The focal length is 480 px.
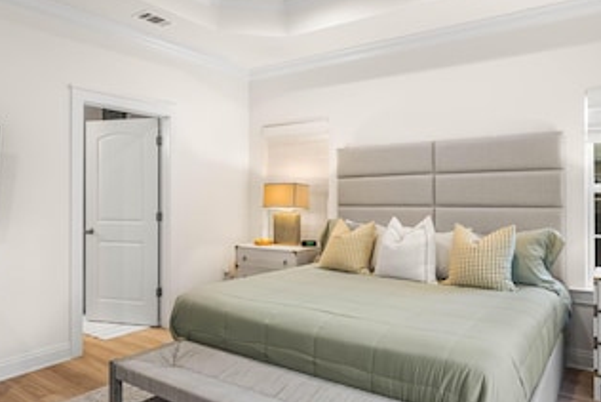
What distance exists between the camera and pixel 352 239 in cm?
371

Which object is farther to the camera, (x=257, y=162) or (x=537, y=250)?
(x=257, y=162)

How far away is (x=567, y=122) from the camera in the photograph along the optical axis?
343cm

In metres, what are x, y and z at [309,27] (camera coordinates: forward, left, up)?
(3.95, -0.08, 1.44)

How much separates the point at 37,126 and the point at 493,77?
3480 millimetres

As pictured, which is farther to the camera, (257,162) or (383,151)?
(257,162)

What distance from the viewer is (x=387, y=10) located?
139 inches

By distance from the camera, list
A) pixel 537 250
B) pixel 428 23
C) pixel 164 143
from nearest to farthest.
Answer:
1. pixel 537 250
2. pixel 428 23
3. pixel 164 143

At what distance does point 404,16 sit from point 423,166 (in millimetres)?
1216

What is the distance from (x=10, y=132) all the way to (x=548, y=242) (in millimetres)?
3791

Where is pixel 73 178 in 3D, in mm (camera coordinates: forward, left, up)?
(3726, 1742, 177)

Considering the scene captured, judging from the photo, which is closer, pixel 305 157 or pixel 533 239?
pixel 533 239

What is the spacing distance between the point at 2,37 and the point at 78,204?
1266 mm

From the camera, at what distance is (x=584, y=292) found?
332 centimetres

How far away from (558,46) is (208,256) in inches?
142

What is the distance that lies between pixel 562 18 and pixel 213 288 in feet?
10.2

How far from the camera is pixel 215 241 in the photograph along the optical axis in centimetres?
499

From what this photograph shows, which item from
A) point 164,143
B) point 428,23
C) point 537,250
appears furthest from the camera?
point 164,143

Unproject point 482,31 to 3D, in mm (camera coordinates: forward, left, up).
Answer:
(3775, -1459, 1356)

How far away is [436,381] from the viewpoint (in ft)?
6.02

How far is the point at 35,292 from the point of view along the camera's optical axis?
3.52m

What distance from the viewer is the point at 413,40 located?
13.5ft

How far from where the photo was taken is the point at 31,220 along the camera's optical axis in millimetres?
3503
